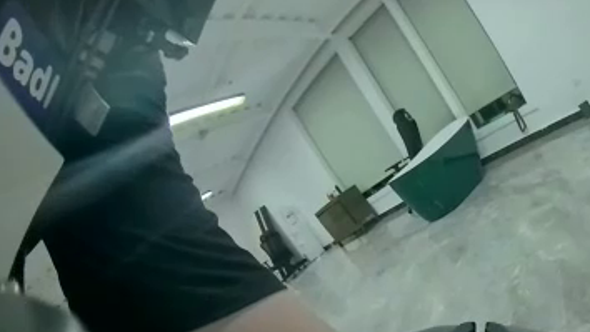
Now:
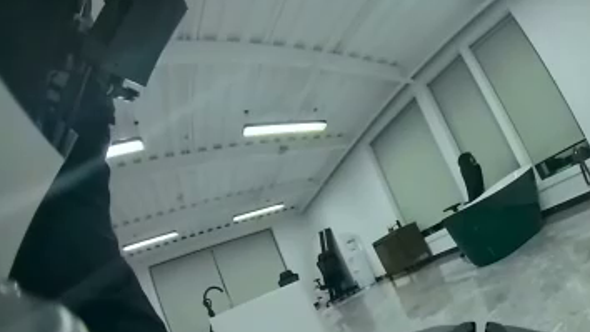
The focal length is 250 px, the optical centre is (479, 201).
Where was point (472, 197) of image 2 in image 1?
[412, 154]
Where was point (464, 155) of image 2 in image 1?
[398, 112]
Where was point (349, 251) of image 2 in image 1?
[290, 225]
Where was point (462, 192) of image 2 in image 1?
[401, 150]
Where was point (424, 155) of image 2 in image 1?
[353, 114]
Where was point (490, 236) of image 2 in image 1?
[436, 190]
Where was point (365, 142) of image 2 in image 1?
[287, 107]
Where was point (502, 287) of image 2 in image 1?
[459, 240]
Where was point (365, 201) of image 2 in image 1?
[297, 170]
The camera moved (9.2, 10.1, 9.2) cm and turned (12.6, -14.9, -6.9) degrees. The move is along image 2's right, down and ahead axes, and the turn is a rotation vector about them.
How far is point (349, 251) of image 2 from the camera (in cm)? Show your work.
Match in image 1: (290, 225)
Lens distortion: too large to triangulate
Depth: about 493.4 cm
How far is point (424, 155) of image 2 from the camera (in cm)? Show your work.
Match in image 1: (353, 114)
Lens distortion: too large to triangulate
Depth: about 388.4 cm
